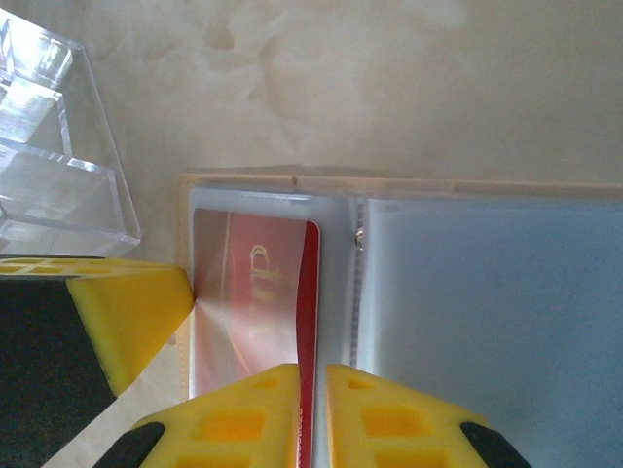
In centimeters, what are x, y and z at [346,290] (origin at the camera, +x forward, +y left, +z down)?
(9.9, -0.9, 1.3)

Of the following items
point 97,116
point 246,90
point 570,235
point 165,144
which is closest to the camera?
point 570,235

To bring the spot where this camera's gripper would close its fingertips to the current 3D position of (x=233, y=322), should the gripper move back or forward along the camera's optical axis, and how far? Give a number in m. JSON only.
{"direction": "forward", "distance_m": 0.034}

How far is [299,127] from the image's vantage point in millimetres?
108

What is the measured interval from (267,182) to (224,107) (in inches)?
1.19

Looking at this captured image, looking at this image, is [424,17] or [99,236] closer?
[424,17]

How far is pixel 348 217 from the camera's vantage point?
0.096m

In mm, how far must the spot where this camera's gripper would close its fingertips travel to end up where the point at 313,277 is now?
27

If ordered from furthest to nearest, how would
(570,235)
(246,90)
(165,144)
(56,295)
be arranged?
(165,144) → (246,90) → (56,295) → (570,235)

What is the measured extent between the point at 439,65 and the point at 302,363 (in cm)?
8.4

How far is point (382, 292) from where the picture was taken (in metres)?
0.092

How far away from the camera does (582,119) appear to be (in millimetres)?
70

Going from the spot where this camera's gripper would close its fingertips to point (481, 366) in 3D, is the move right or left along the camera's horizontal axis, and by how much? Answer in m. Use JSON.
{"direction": "right", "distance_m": 0.035}

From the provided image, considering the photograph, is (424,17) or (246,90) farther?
(246,90)

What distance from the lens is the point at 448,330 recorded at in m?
0.083

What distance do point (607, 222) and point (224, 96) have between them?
108mm

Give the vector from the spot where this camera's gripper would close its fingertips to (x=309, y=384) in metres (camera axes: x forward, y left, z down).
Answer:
(0.017, 0.001, 0.007)

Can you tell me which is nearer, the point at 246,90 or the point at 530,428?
the point at 530,428

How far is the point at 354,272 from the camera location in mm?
96

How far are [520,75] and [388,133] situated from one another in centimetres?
3.0

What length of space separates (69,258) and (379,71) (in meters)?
0.120

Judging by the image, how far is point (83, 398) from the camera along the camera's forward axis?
0.331 feet

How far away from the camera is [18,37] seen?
0.515 ft

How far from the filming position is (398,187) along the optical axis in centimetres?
9.3

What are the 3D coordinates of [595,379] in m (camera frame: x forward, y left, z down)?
(0.067, -0.050, 0.025)

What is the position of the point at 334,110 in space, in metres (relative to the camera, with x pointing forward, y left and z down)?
(0.101, -0.006, -0.034)

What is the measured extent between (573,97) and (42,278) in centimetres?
12.6
